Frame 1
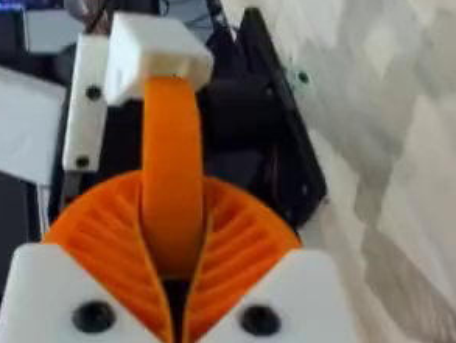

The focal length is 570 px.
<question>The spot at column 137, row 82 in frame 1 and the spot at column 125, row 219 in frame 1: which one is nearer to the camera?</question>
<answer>spot at column 125, row 219 in frame 1</answer>
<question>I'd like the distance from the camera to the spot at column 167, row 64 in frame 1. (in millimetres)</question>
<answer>231</answer>
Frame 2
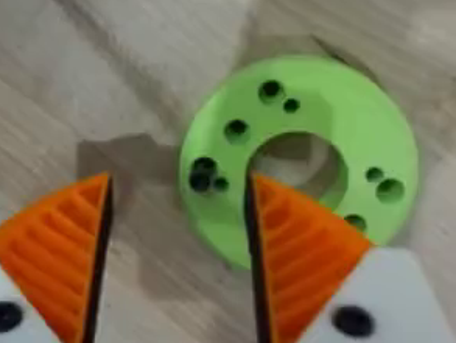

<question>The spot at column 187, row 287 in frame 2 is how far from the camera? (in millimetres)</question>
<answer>259</answer>
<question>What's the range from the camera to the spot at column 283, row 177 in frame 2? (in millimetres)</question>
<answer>238</answer>
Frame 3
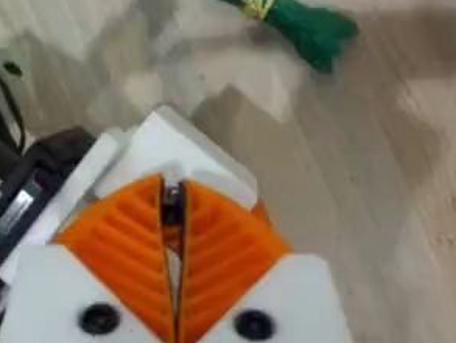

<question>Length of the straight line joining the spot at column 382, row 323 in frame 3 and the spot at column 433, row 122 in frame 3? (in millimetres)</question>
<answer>140</answer>
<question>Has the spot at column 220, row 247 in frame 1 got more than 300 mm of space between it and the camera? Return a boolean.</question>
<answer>False</answer>
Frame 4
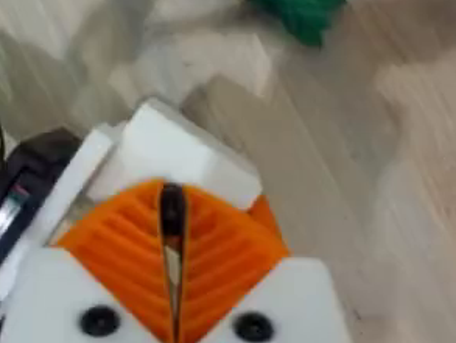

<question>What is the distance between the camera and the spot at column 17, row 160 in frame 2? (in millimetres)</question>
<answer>242</answer>
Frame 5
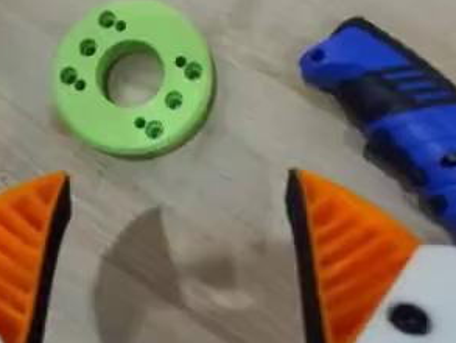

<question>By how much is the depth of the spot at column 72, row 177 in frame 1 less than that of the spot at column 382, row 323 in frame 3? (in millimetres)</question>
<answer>105</answer>
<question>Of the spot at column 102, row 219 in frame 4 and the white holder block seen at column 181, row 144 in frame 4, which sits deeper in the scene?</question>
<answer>white holder block seen at column 181, row 144 in frame 4</answer>
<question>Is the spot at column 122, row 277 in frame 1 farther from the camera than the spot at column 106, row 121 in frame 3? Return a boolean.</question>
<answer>False</answer>
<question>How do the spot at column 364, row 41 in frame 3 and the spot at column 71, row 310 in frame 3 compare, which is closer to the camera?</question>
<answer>spot at column 71, row 310 in frame 3</answer>
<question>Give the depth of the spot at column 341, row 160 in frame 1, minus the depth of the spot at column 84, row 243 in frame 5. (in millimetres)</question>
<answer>101</answer>
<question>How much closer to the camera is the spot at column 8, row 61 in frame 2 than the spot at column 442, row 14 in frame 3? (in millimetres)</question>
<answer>126</answer>
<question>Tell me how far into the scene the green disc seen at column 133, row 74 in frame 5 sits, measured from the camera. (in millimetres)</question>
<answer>326</answer>
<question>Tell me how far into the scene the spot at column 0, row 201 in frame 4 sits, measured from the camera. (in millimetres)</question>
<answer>193</answer>
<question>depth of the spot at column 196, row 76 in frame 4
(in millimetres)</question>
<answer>364</answer>
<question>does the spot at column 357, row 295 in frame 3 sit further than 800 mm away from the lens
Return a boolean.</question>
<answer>False</answer>
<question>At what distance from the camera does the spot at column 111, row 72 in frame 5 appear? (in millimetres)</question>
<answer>326</answer>
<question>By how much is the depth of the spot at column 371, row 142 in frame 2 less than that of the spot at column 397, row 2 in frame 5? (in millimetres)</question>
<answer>125</answer>
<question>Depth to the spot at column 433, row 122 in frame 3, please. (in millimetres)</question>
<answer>368</answer>
